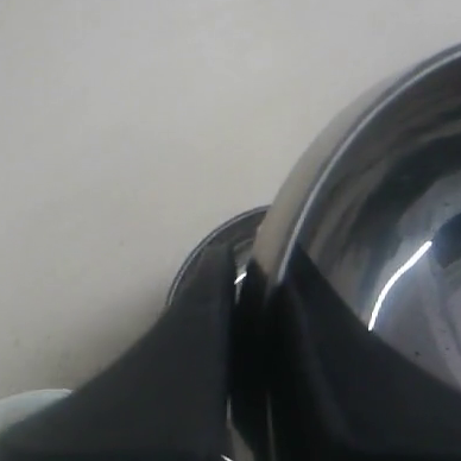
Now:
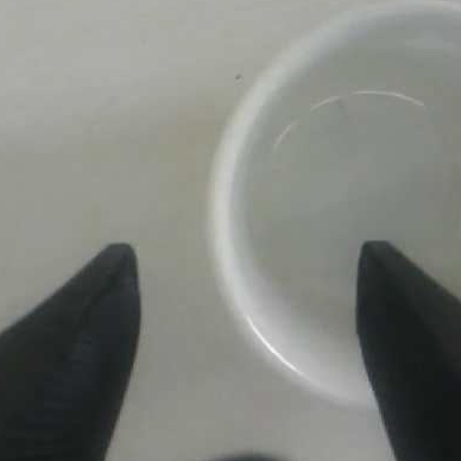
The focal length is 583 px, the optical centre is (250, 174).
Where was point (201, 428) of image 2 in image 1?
out of view
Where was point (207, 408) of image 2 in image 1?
out of view
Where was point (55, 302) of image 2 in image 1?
on the gripper
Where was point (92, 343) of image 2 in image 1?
on the gripper
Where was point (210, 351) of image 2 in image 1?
out of view
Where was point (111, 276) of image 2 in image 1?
on the gripper
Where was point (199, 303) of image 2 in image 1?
out of view
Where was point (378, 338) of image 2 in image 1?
on the gripper
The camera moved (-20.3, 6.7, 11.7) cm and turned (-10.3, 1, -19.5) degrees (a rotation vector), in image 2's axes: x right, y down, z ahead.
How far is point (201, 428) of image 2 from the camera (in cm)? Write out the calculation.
In image 1: out of view, so can't triangulate
Depth by eye ≈ 22.5 cm
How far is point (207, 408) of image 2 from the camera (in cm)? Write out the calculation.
In image 1: out of view, so can't triangulate
Depth by eye ≈ 22.4 cm
